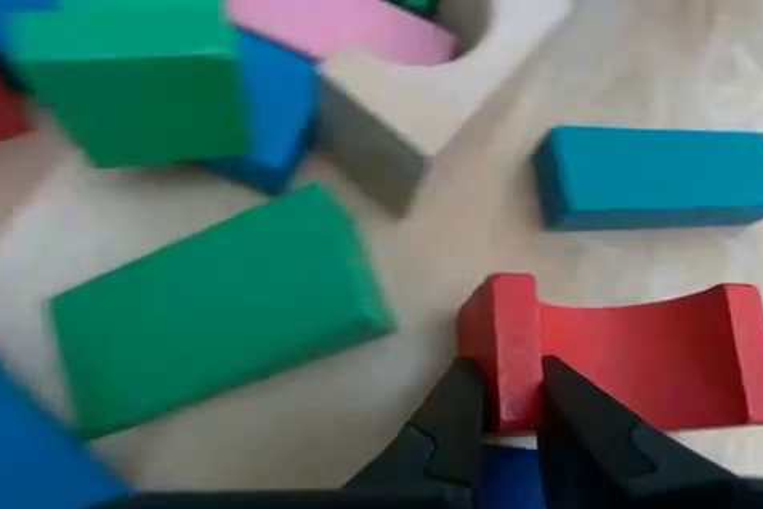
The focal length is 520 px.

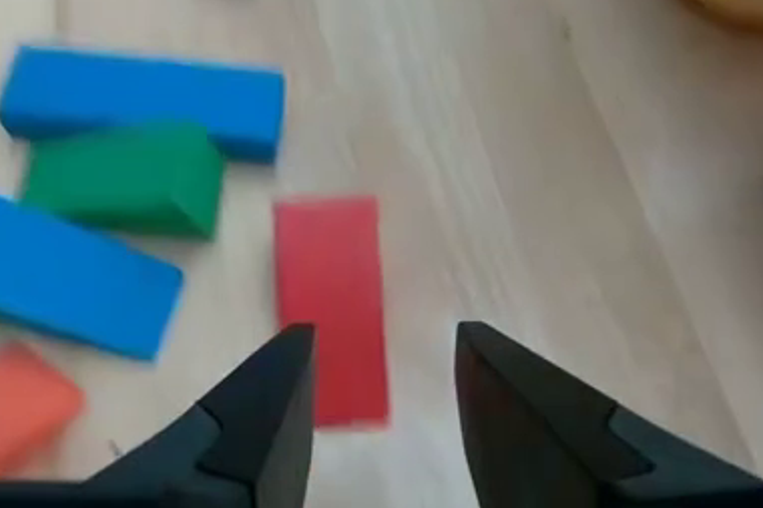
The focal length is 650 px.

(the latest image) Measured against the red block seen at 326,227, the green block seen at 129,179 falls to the left in the image.
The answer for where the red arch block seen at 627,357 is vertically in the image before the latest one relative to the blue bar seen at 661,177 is down.
